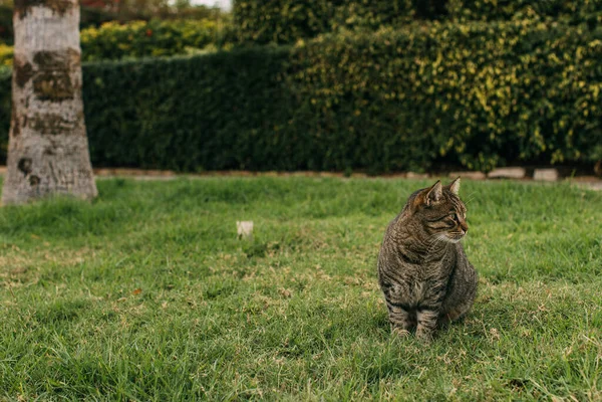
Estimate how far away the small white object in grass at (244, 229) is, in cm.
518.0
